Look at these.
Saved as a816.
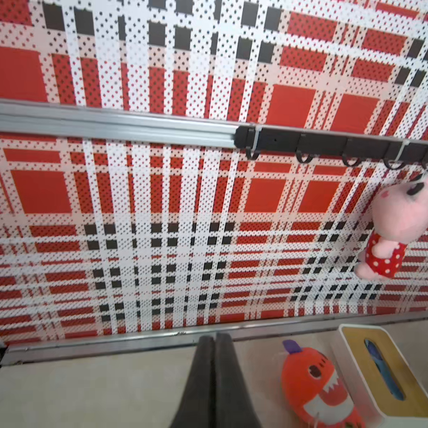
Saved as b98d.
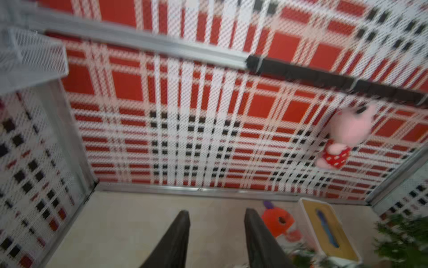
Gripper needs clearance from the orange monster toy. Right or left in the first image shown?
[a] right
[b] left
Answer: b
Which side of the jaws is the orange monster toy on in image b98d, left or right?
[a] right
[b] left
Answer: a
